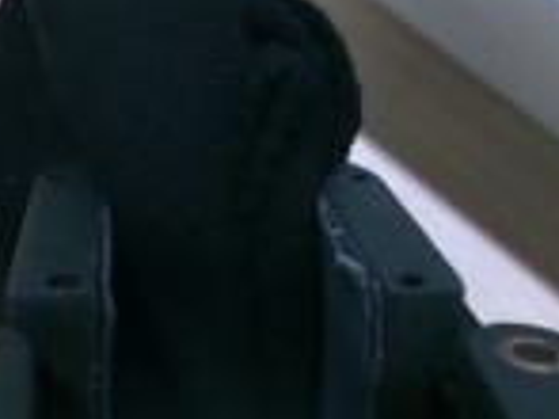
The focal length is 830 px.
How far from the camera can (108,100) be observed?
0.287 feet

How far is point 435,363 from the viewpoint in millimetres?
79

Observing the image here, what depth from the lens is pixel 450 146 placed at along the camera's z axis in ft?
0.64

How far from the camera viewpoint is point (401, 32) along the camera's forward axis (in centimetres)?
19.8

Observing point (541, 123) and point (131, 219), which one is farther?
point (541, 123)

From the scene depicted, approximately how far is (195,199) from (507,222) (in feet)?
0.39

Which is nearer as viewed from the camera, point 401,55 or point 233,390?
point 233,390

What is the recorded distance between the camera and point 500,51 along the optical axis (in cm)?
16.4

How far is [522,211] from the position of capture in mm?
192

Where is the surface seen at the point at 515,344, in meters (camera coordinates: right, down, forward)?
(0.019, 0.011, 0.075)

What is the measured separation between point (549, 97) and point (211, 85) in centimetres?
10.1

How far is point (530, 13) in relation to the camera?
0.13 metres

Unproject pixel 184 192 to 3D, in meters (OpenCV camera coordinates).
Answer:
(-0.010, -0.002, 0.089)

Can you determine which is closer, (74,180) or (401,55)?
(74,180)

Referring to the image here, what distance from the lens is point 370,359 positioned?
0.265 ft

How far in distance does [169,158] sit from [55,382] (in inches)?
1.08

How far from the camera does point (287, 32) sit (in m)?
0.10

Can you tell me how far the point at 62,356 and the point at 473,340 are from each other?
36 mm

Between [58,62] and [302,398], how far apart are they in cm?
4.5

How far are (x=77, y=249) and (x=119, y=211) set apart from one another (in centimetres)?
1.1

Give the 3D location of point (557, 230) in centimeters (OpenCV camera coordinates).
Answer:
(5.8, 0.4, 19.1)
